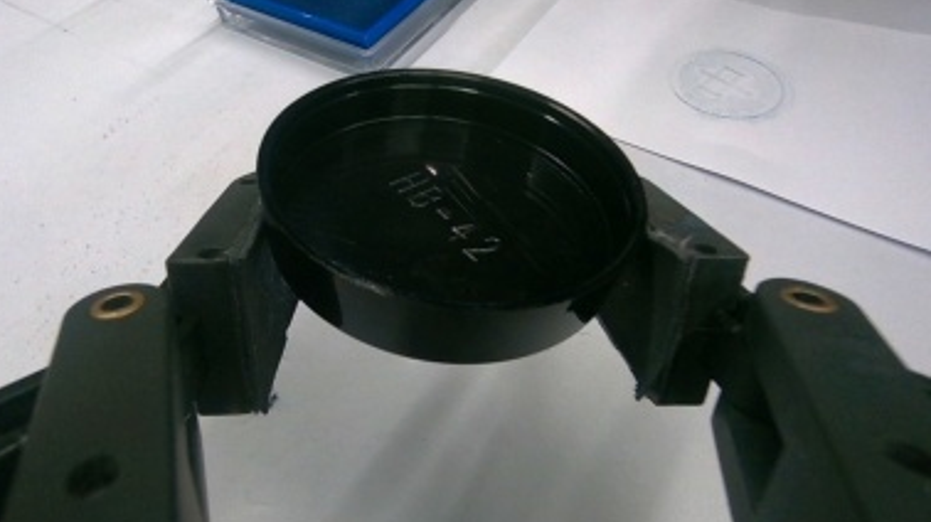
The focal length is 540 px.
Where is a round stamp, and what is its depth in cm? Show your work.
Position in the image: (725, 84)
Opposite edges: (673, 83), (781, 83)
Apparent size = 781 - 673 = 108 px
Actual size ≈ 3.8 cm
Depth = focal length * actual size / apparent size = 540 * 3.8 / 108 = 19.0 cm
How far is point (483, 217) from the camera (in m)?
0.099
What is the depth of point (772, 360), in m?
0.065
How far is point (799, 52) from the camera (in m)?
0.202
